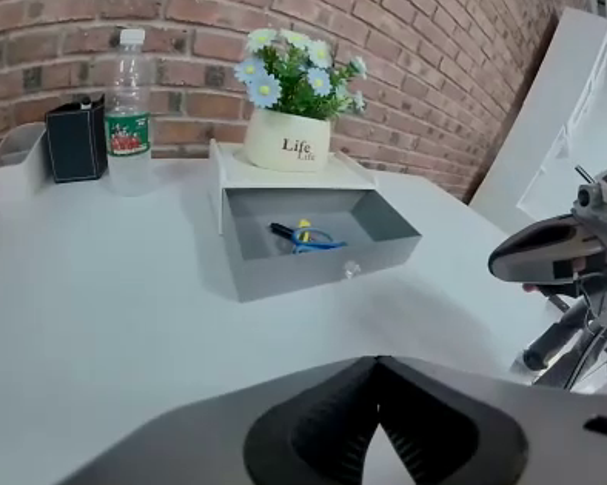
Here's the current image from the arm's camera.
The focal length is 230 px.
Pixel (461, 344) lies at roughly 22.8cm from the camera.
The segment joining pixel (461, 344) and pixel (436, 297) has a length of 7.7cm.
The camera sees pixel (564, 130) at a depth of 57.3cm.
